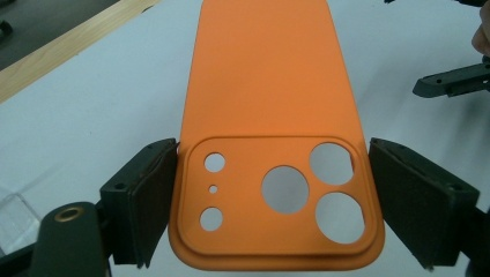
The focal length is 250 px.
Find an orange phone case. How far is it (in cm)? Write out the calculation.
Position in the image: (271, 104)
Opposite edges: (182, 135), (362, 135)
Apparent size = 362 - 182 = 180 px
Real size ~ 6.5 cm
Depth = focal length * real size / apparent size = 250 * 6.5 / 180 = 9.0 cm
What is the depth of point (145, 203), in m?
0.064
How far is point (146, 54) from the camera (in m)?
0.339
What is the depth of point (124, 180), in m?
0.063
